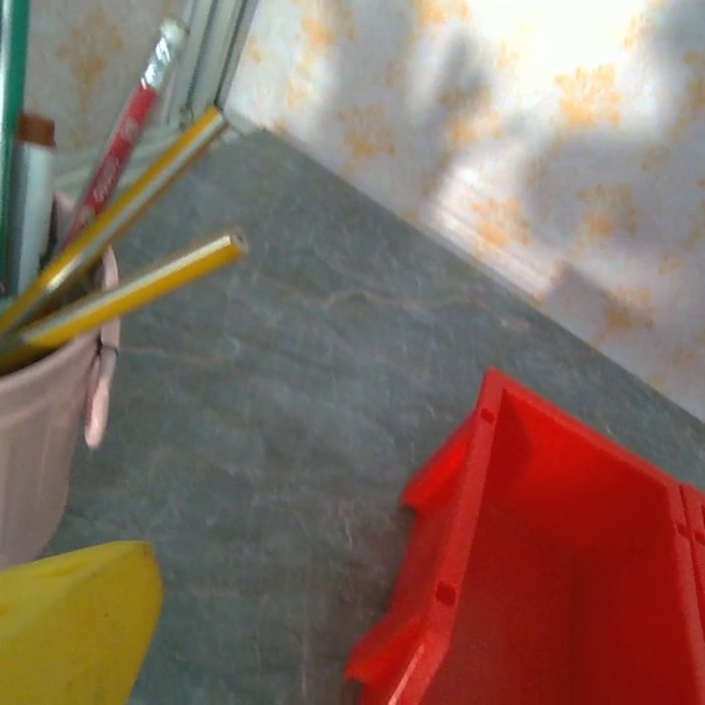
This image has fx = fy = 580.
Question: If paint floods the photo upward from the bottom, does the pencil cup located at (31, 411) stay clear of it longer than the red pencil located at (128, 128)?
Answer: no

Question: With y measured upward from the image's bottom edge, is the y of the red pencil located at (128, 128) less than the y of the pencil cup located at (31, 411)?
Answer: no

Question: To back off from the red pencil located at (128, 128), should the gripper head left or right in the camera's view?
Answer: right

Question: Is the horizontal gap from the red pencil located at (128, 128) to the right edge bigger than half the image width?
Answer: yes

